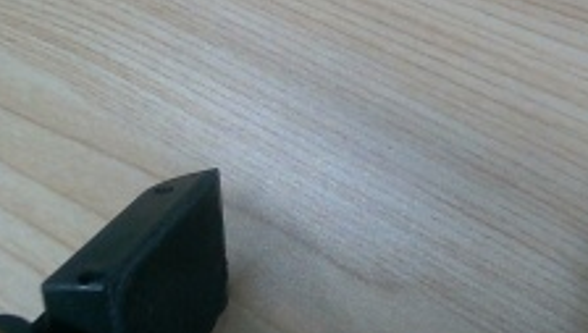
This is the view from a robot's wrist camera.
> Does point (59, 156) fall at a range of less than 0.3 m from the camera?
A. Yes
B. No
A
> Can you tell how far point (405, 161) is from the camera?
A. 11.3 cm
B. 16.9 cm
A
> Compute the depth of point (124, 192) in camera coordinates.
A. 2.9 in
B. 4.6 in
B
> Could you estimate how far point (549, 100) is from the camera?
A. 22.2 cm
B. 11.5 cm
B
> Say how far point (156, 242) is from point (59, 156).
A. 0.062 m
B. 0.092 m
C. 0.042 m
A
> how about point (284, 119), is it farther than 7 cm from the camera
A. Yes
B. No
A
